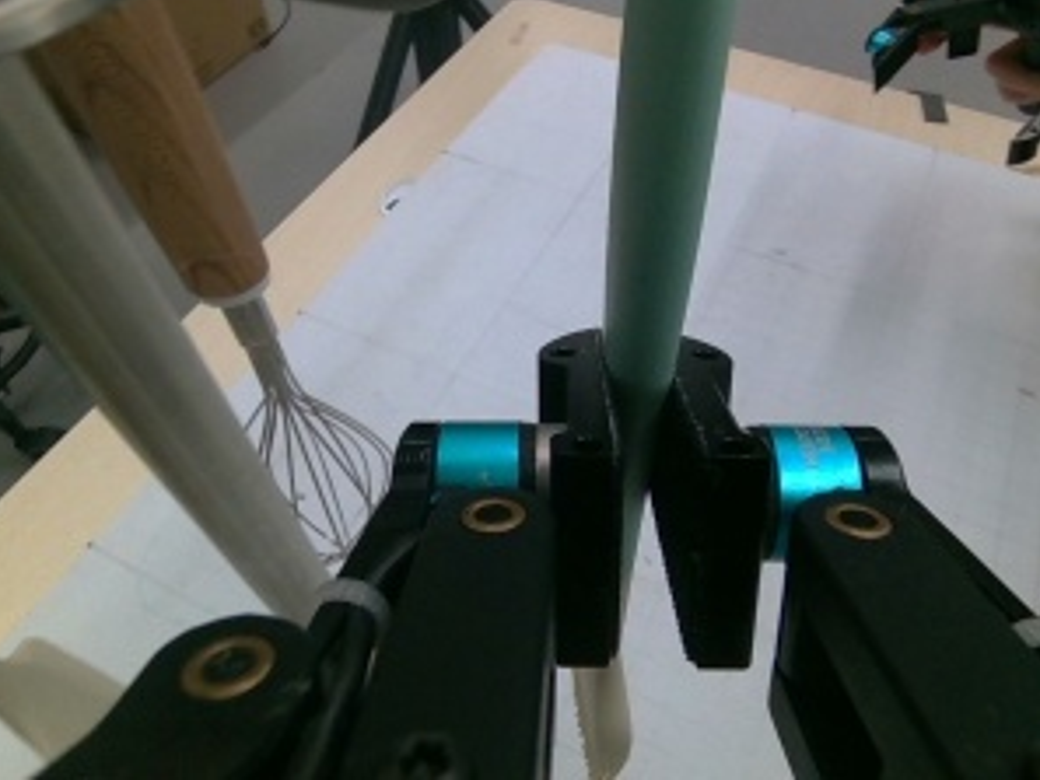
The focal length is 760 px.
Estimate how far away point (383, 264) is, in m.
0.57
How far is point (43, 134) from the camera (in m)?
0.10
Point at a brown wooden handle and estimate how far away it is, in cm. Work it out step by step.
Position in the image: (117, 68)
Edge pixels: (121, 180), (215, 133)
Apparent size = sqrt((215 - 121)^2 + (180 - 133)^2) = 105 px
Real size: about 2.3 cm
Depth = focal length * real size / apparent size = 760 * 2.3 / 105 = 16.6 cm
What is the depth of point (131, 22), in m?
0.15
